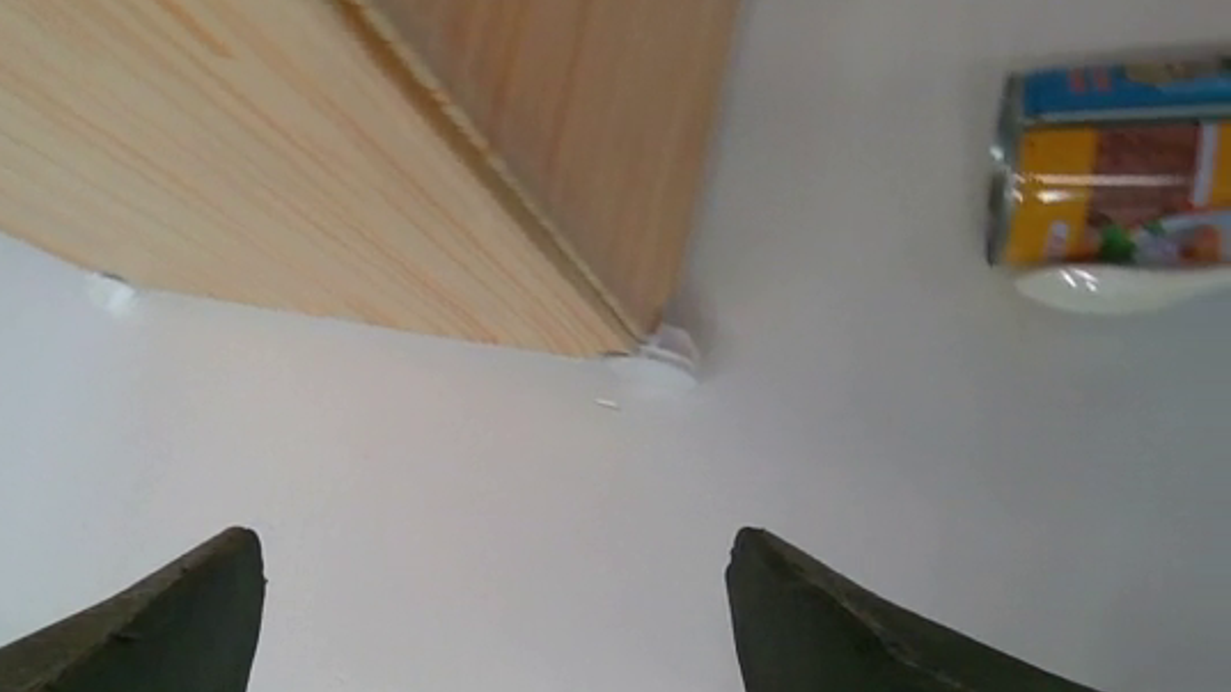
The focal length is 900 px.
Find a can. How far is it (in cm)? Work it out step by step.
Location: (1110, 156)
Opposite edges: (1108, 64), (1110, 261)
Size in pixels = √((1110 - 1108)² + (261 - 64)²) = 197 px
Physical size ≈ 5.9 cm
Depth = focal length × physical size / size in pixels = 900 × 5.9 / 197 = 27.0 cm
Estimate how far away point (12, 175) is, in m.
0.314
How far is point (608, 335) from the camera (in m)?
0.315
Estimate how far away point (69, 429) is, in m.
0.479
